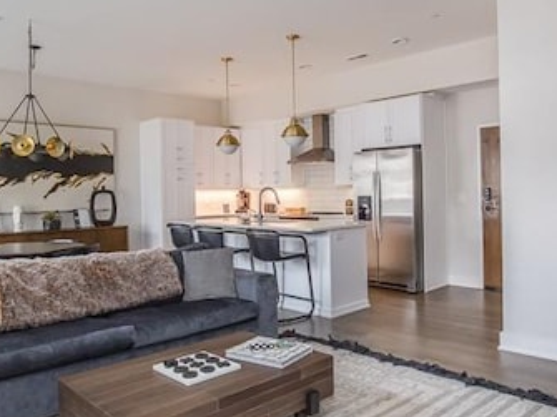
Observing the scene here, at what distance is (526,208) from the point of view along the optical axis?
155 inches

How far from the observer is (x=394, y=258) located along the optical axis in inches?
263

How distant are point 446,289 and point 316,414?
429 cm

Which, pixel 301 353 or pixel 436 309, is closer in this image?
pixel 301 353

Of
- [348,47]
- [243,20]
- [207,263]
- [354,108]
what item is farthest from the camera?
[354,108]

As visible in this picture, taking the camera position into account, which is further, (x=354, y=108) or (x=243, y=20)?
(x=354, y=108)

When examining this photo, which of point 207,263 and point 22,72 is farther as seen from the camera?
point 22,72

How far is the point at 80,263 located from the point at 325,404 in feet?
6.25

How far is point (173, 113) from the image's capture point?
860cm

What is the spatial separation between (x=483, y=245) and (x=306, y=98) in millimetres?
3318

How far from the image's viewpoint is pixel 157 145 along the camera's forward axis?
775 centimetres

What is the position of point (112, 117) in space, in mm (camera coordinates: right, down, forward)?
(-2533, -1395, 7790)

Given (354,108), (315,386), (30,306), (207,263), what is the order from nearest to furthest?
(315,386) < (30,306) < (207,263) < (354,108)

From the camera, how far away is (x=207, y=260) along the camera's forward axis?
4155 millimetres

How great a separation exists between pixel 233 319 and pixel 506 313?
6.94 ft

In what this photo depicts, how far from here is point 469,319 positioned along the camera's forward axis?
506 centimetres

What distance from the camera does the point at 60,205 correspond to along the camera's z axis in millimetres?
7189

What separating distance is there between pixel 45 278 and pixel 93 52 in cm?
352

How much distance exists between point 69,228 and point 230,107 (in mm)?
3623

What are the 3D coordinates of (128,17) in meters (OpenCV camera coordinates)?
(-1.43, -1.83, 4.86)

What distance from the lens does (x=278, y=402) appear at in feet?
8.13

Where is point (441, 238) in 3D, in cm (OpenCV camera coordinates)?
(217, 39, 694)

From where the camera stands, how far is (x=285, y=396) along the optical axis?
251 cm
